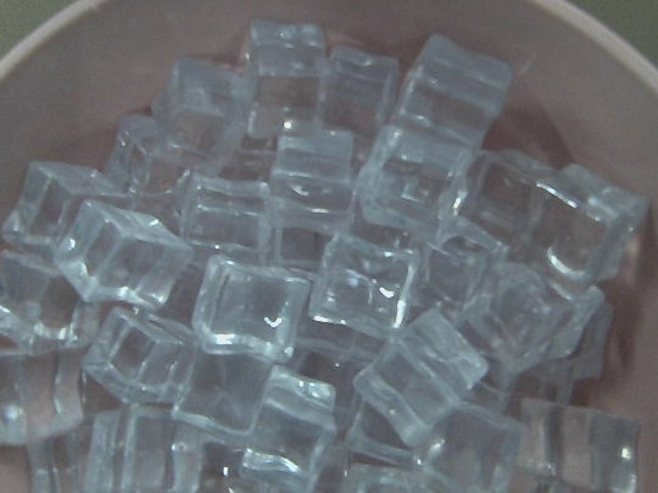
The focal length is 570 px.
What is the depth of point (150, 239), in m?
0.154
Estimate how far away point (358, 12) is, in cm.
14.4
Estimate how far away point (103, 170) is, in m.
0.167
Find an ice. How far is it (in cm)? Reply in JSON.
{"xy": [37, 309], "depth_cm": 14.9}
